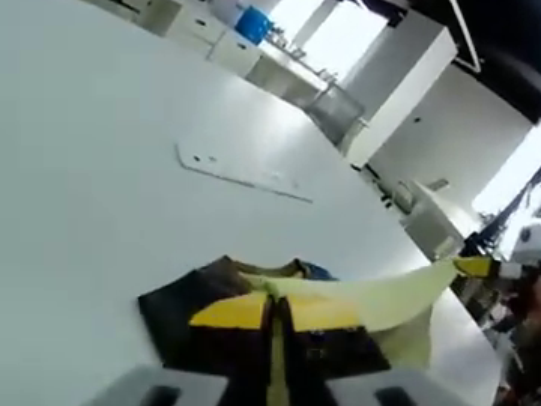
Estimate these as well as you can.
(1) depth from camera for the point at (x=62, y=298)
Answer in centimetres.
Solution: 18.3 centimetres.
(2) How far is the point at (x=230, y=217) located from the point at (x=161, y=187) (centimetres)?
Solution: 9.6 centimetres.
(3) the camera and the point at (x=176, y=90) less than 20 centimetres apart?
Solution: No.
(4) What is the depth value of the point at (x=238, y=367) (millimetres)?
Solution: 79 millimetres.
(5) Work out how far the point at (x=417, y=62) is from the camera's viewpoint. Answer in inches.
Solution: 150.4 inches.
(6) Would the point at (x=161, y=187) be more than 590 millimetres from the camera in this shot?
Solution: No.
